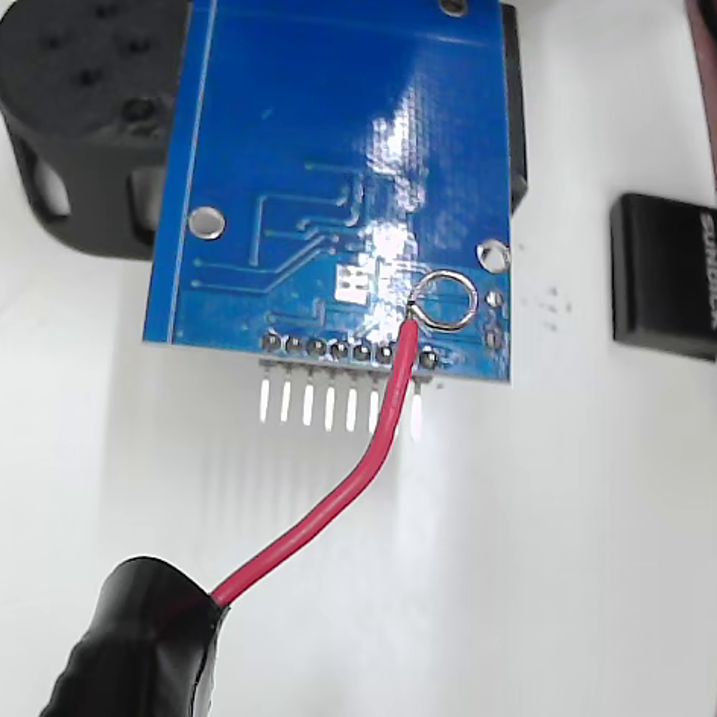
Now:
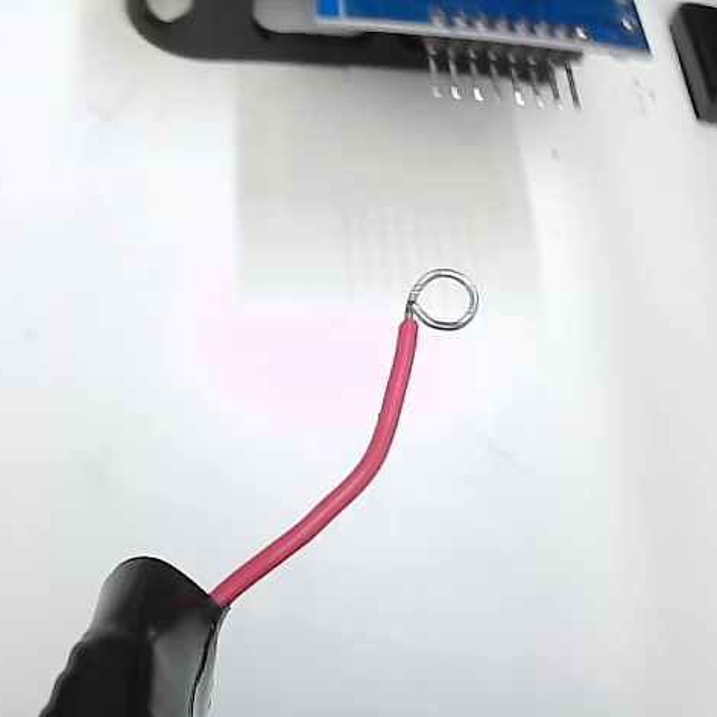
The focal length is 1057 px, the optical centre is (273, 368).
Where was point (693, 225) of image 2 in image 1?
[576, 469]
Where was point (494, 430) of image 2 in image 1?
[318, 681]
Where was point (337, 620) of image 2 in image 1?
out of view
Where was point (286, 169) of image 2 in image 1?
[158, 395]
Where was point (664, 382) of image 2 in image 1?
[501, 641]
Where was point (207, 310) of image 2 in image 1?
[68, 543]
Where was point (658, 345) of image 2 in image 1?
[504, 603]
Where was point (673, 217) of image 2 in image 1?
[555, 461]
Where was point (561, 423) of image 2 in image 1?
[385, 677]
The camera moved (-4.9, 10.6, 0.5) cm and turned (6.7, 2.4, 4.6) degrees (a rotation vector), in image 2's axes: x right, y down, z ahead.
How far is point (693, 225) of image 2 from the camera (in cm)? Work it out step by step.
Same point in image 1: (576, 469)
Lens distortion: too large to triangulate
Estimated depth ≈ 30.5 cm
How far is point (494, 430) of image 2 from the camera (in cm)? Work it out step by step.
Same point in image 1: (318, 681)
Lens distortion: too large to triangulate
Estimated depth ≈ 27.4 cm
